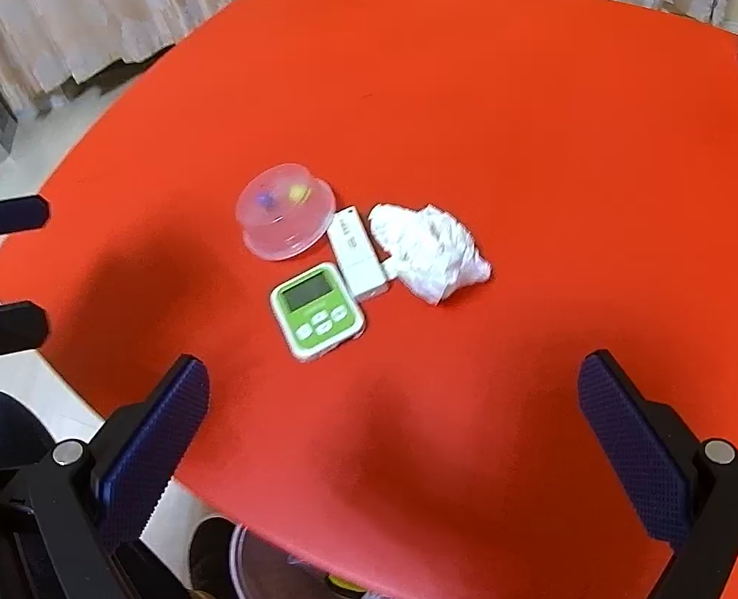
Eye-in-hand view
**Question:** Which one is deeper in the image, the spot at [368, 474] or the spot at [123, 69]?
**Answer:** the spot at [123, 69]

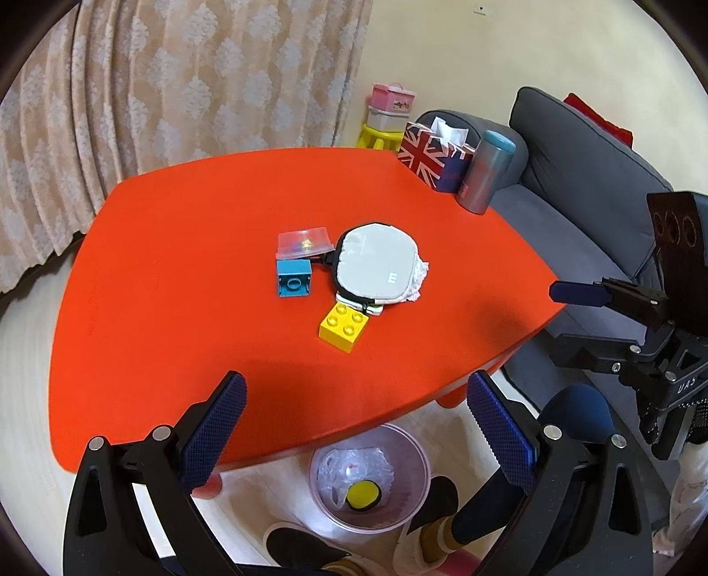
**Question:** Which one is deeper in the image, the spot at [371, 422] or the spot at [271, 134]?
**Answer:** the spot at [271, 134]

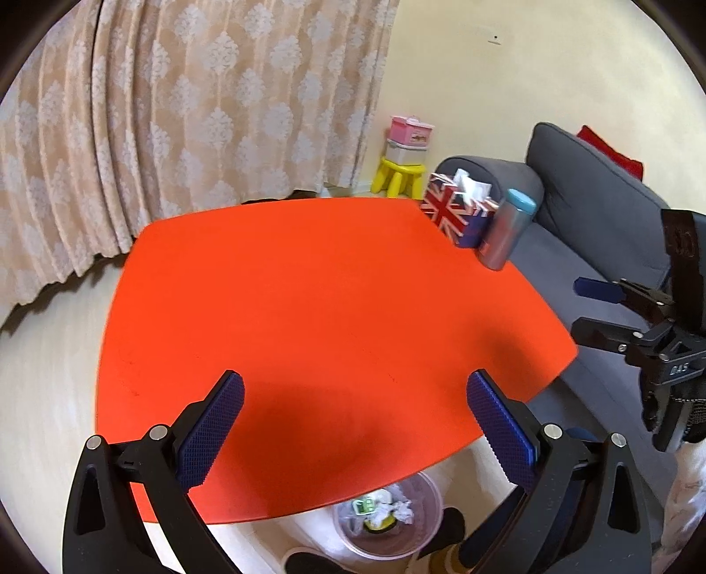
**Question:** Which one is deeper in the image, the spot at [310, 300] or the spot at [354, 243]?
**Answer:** the spot at [354, 243]

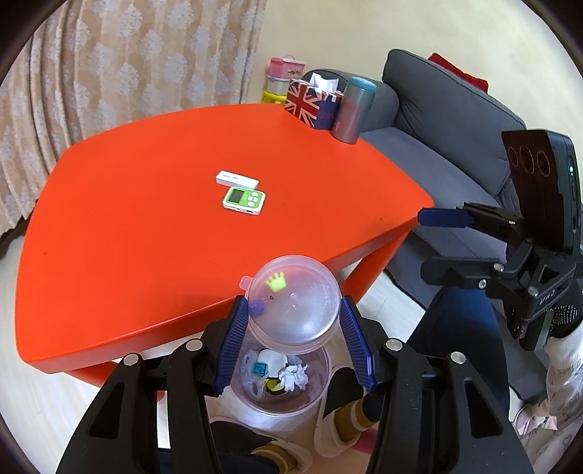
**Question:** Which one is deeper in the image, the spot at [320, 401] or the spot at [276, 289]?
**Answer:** the spot at [320, 401]

